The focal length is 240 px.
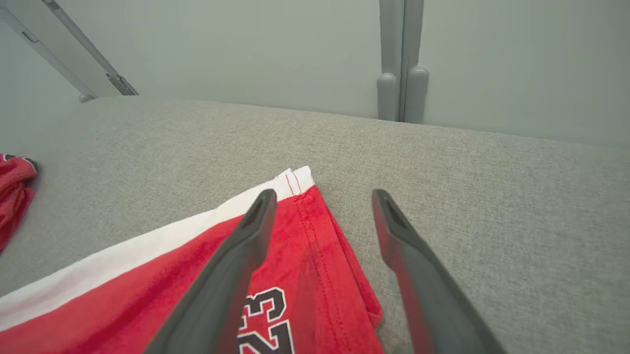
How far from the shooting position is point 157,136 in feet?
0.893

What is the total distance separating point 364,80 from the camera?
492mm

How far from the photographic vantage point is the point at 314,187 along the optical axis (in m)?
0.174

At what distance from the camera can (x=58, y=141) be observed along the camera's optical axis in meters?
0.334

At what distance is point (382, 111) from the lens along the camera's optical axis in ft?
1.664

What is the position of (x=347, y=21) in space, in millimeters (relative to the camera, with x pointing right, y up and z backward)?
(57, 266, -416)

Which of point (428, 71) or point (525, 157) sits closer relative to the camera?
point (525, 157)

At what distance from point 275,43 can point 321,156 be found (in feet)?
1.318

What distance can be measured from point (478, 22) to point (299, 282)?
44.5 cm

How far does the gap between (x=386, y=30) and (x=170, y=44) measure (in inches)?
20.95

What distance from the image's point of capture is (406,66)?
1.473 ft

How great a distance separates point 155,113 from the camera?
31.3 centimetres

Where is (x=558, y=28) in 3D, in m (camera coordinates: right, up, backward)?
(0.341, 0.206, -0.320)

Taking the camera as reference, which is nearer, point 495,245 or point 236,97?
point 495,245

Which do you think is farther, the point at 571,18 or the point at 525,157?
the point at 571,18

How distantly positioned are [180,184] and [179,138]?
2.86 inches

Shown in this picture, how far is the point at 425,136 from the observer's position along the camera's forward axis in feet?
0.644
